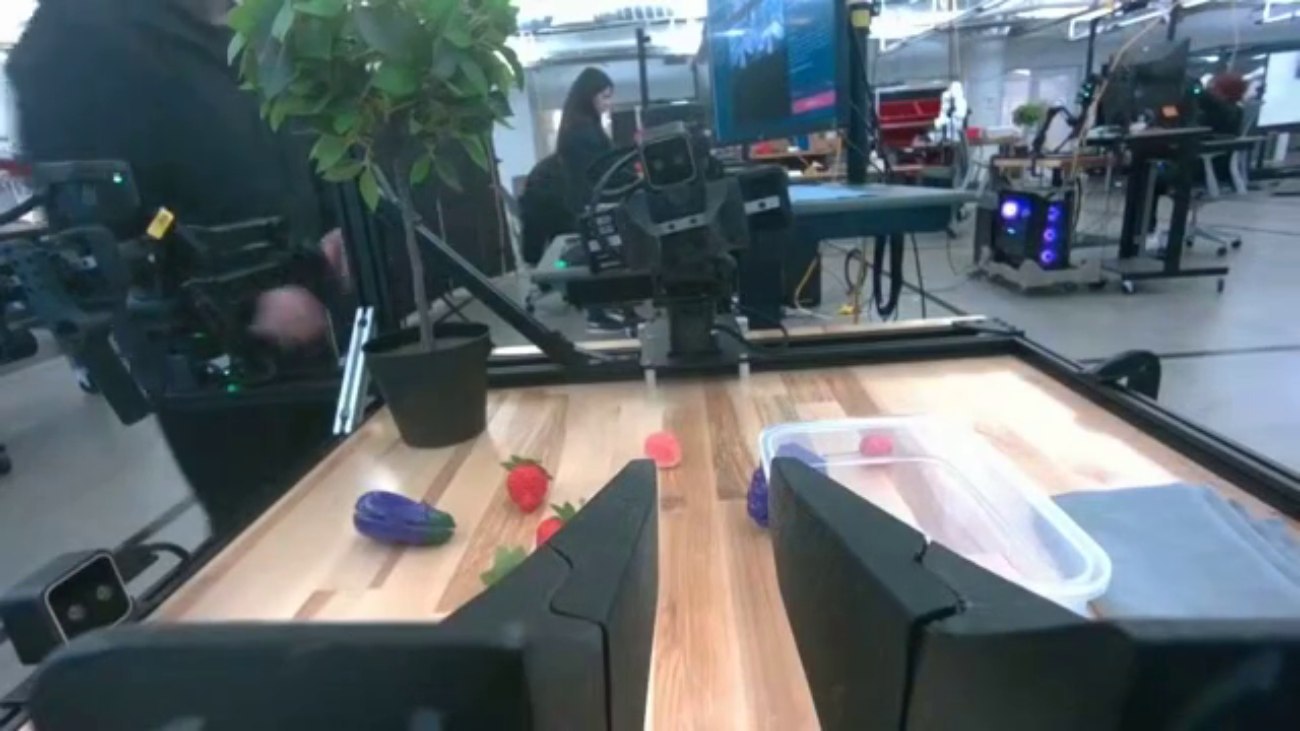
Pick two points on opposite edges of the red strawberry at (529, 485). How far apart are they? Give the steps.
True span ≈ 3.9 cm
Endpoints: (508, 464), (544, 500)
Apparent span = √((544 − 508)² + (500 − 464)²) = 51 px
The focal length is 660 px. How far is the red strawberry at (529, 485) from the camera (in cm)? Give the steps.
Depth = focal length × true span / apparent span = 660 × 3.9 / 51 = 50.5 cm
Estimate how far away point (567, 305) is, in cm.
118.1
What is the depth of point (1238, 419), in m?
2.324
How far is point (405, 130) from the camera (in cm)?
52.6
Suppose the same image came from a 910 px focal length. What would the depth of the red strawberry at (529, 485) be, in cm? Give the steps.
Depth = focal length × true span / apparent span = 910 × 3.9 / 51 = 69.6 cm
